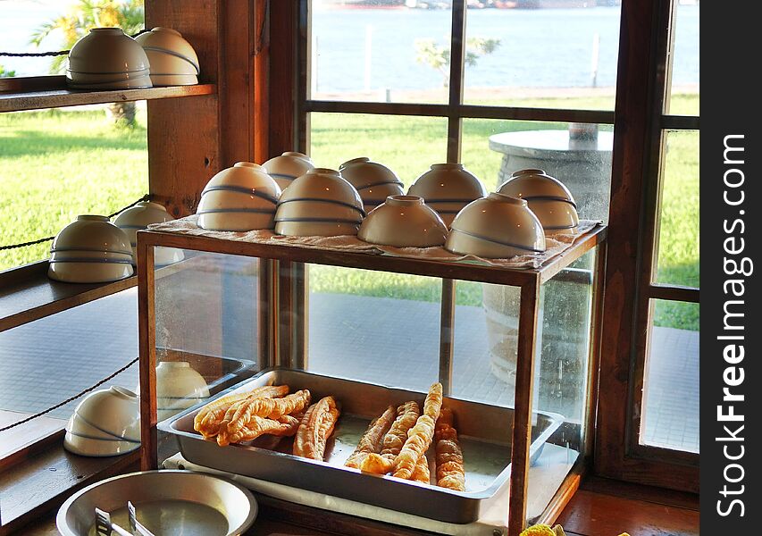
Which sits closer to the camera, the metal pan at (x=347, y=433) or the white bowl at (x=496, y=229), in this frame?

The white bowl

Please report the distance between the lens and the glass panel at (x=562, y=380). No need to be exact.

8 ft

Work out how far the cloth liner on shelf is from the camera's viewpoint. No need to be exact.

7 ft

what is distance between the cloth liner on shelf at (x=363, y=247) and the golden fried dough stick at (x=419, y=434)
No need to be exact.

1 ft

What's the distance to the surface at (x=282, y=333) from the camera position? No need to be exact.

9 ft

Estimate how far the white bowl at (x=496, y=229) lies from the glass panel at (x=562, y=380) in the physical scene. No need to be exact.

1 ft

